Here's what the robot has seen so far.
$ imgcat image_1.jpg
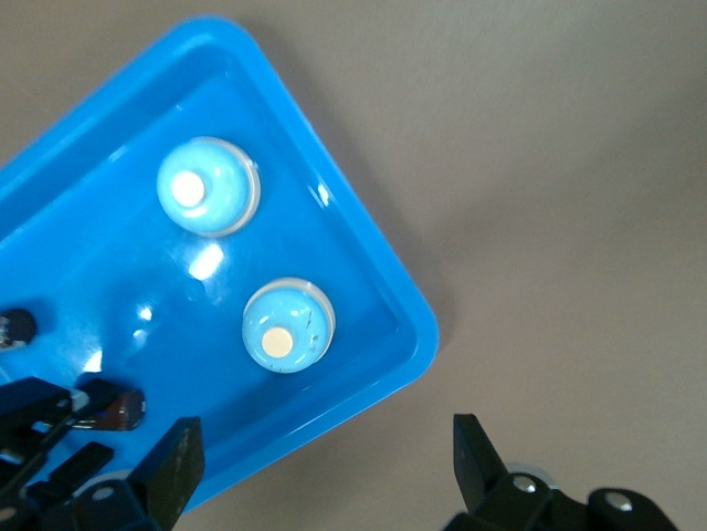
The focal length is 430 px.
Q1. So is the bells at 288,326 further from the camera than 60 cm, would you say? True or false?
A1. false

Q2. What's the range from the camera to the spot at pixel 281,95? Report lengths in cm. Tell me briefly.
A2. Looks like 25.7 cm.

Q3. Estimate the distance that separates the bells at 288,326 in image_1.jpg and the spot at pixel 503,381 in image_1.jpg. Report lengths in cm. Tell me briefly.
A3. The distance is about 16.3 cm.

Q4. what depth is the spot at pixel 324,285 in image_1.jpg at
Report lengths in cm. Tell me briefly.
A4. It's about 30.7 cm away.

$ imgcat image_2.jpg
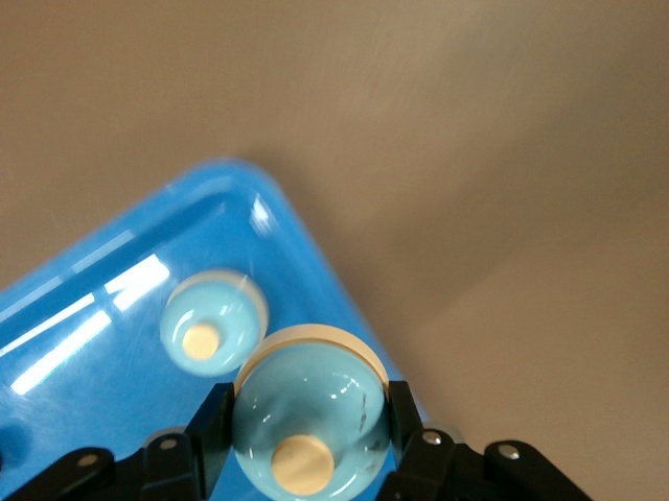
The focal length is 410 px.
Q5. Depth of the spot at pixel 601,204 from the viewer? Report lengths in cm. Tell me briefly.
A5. I'd say 26.8 cm.

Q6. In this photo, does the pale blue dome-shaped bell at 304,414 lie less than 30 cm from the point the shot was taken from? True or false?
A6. true

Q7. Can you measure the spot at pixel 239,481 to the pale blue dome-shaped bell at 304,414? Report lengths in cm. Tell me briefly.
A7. I'd say 20.1 cm.

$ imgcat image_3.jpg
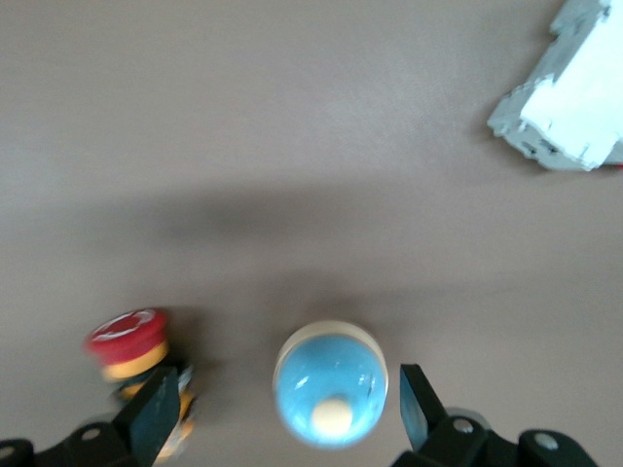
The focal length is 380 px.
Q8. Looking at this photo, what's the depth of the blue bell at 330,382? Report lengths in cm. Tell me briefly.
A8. Roughly 18.4 cm.

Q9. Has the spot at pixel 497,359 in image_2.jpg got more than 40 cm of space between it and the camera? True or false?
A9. false

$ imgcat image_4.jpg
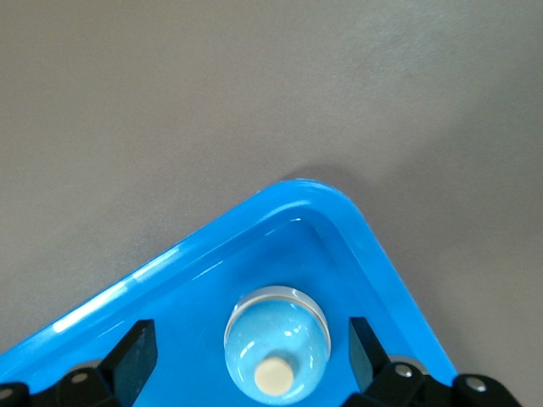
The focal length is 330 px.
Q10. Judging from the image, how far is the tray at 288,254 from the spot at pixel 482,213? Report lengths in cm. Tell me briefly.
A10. Approximately 12.0 cm.

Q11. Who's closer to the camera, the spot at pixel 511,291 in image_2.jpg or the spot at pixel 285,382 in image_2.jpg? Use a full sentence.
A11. The spot at pixel 285,382 in image_2.jpg is nearer the lens.

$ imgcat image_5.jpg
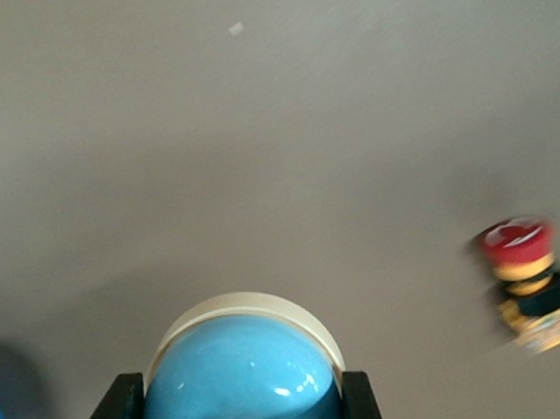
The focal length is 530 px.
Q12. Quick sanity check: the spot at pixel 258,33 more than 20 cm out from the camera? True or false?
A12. true

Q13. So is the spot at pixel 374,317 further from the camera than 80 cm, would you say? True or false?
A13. false

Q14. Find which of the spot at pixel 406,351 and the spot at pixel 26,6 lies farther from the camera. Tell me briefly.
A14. The spot at pixel 406,351 sits farther back.

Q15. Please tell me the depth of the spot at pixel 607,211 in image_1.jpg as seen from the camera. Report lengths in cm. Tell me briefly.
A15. The depth is 28.7 cm.

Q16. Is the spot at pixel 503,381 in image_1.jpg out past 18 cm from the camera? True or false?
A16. true

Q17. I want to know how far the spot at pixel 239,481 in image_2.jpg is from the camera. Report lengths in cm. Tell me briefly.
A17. Maybe 28.3 cm.

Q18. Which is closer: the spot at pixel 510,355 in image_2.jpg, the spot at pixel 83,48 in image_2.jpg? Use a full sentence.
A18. The spot at pixel 83,48 in image_2.jpg is closer to the camera.

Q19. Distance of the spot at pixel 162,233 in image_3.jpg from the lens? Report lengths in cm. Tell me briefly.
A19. Estimated at 20.7 cm.

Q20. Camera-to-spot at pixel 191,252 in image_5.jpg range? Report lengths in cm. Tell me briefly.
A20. Roughly 31.4 cm from the viewpoint.

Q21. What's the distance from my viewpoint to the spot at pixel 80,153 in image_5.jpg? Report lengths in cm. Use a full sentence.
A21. The camera is 29.6 cm from the spot at pixel 80,153 in image_5.jpg.

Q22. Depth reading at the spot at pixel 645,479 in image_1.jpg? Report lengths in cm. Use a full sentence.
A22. The camera is 32.1 cm from the spot at pixel 645,479 in image_1.jpg.

